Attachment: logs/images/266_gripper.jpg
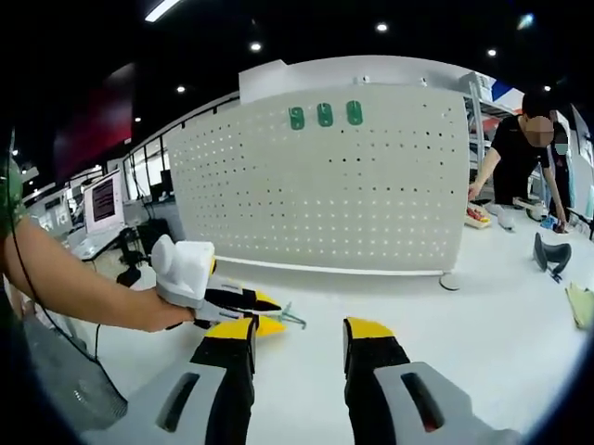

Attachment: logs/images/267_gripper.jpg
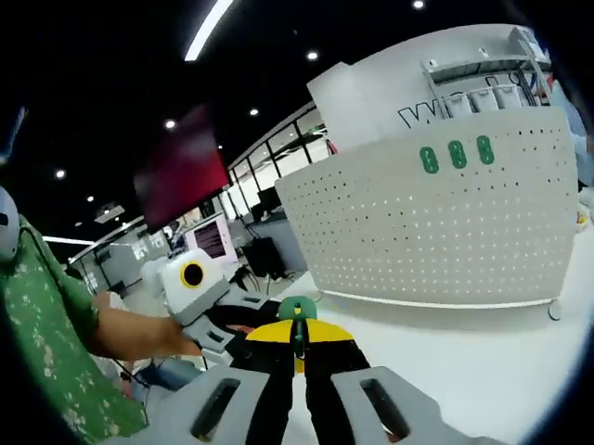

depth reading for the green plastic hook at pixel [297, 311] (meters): 0.12
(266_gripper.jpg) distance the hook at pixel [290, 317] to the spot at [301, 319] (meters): 0.02
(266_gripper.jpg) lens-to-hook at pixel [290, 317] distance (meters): 0.30
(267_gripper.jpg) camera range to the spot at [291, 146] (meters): 4.10
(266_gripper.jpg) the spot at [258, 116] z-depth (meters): 0.33
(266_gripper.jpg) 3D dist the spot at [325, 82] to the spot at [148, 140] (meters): 5.17
